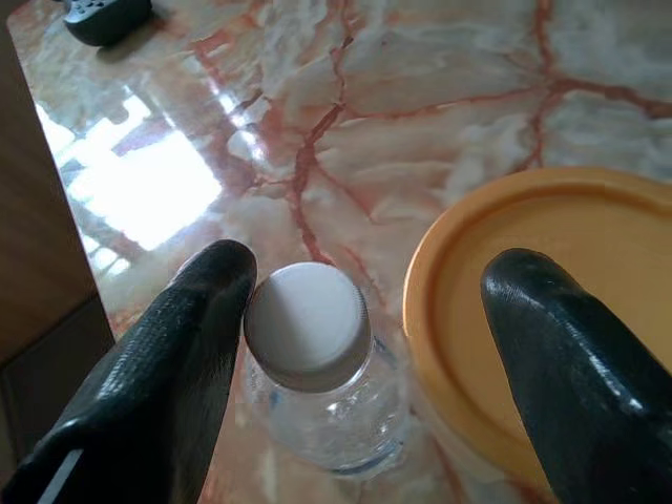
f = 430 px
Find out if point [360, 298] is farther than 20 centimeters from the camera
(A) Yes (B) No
(B)
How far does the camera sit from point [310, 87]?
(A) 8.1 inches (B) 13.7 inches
(B)
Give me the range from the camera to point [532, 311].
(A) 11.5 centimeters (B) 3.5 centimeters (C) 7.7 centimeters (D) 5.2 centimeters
(C)
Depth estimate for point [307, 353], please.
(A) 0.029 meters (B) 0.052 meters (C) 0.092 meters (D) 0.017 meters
(C)
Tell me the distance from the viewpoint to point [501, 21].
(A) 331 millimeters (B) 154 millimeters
(A)
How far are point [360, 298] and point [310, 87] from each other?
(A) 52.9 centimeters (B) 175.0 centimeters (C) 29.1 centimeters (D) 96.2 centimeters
(C)
